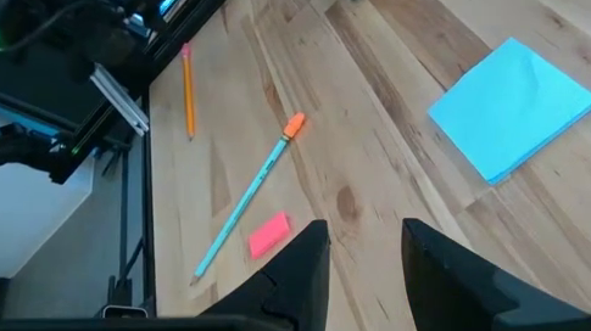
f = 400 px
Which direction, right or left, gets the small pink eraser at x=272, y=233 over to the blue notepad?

Right.

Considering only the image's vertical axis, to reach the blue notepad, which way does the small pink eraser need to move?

Up.

